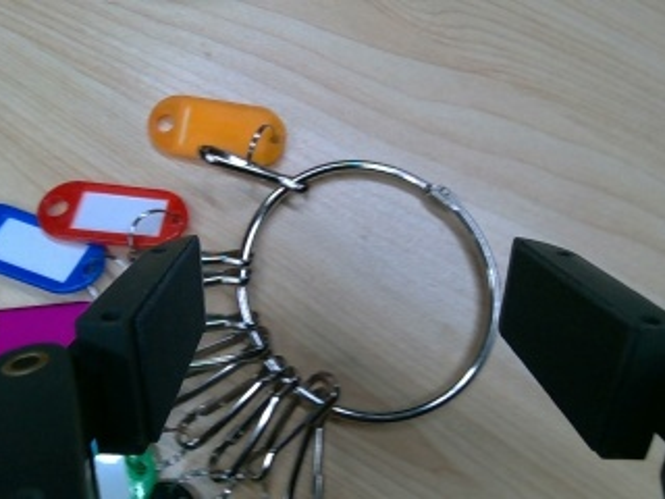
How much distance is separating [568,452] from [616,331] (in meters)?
0.101

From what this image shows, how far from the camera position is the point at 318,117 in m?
0.166

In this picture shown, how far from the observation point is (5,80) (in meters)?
0.153

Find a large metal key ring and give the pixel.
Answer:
[364,163]

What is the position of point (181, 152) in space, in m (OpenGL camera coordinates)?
(-0.052, 0.033, -0.153)

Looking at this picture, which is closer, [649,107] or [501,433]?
[501,433]

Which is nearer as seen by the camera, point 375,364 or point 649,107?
point 375,364

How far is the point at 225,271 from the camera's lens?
14.5 cm

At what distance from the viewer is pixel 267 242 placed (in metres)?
0.153

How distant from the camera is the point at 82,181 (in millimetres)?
145

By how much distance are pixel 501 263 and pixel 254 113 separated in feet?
0.333

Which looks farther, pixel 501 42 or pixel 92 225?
pixel 501 42

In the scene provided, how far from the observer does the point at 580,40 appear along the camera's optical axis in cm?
19.2

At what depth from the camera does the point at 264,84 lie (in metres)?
0.167

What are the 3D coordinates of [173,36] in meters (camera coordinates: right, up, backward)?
(-0.060, 0.080, -0.166)

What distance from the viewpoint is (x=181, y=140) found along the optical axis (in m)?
0.153

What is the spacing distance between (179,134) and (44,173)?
4.7cm

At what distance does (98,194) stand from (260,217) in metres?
0.053
